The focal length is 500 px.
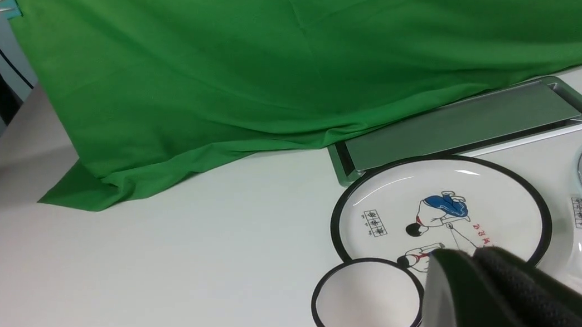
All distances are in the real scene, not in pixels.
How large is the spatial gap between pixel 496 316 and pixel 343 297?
0.29 m

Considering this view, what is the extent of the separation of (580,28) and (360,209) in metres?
0.39

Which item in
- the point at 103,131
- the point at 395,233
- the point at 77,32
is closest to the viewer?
the point at 395,233

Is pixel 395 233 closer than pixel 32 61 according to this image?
Yes

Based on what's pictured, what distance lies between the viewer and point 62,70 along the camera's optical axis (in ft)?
1.93

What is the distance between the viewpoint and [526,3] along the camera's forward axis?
24.60 inches

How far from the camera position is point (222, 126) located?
65.8 centimetres

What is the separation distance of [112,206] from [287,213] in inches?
9.66

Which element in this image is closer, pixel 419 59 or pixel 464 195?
pixel 464 195

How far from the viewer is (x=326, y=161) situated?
0.63 m

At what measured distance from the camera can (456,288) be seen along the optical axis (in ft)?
0.32

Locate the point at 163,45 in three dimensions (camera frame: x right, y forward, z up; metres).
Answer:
(-0.152, 0.591, 0.140)

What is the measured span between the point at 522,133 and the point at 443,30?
0.16m

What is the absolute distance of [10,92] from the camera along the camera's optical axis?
1068 millimetres

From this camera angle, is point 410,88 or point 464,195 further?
point 410,88

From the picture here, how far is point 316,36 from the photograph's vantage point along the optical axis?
0.61 m

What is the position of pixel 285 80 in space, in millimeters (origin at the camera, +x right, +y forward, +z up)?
(-7, 634, 105)

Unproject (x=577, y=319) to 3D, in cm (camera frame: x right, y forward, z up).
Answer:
(4.8, 8.8, -2.6)

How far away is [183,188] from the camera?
0.65m

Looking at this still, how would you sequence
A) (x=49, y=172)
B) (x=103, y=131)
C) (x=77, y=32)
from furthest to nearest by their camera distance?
(x=49, y=172), (x=103, y=131), (x=77, y=32)

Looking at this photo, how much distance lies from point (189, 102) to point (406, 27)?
0.28 m

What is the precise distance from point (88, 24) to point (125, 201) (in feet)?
0.74

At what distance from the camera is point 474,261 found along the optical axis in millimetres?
108
